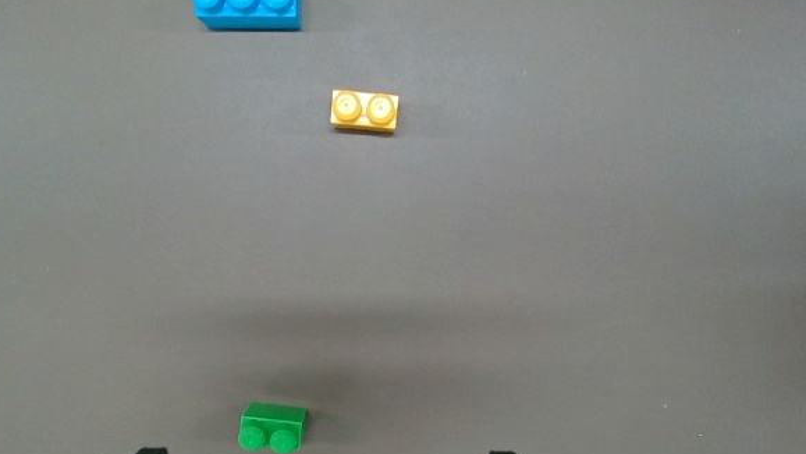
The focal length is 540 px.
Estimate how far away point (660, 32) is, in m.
0.530
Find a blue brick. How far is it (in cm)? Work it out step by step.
Position in the image: (241, 2)
Endpoints: (195, 4), (299, 4)
Span in pixels = 299 - 195 = 104 px
Real span ≈ 9.3 cm
Distance from the camera = focal length · real span / span in pixels = 540 · 9.3 / 104 = 48.3 cm
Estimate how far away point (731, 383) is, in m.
0.579
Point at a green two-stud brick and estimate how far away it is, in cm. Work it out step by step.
Position in the image: (272, 425)
Endpoints: (241, 425), (303, 432)
Span in pixels = √((303 - 241)² + (432 - 425)²) = 62 px
Real span ≈ 6.3 cm
Distance from the camera = focal length · real span / span in pixels = 540 · 6.3 / 62 = 54.9 cm
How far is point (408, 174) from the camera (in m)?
0.549
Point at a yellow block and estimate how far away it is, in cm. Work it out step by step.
Position in the image: (365, 112)
Endpoints: (331, 108), (397, 114)
Span in pixels = √((397 - 331)² + (114 - 108)²) = 66 px
Real span ≈ 6.1 cm
Distance from the camera = focal length · real span / span in pixels = 540 · 6.1 / 66 = 49.9 cm
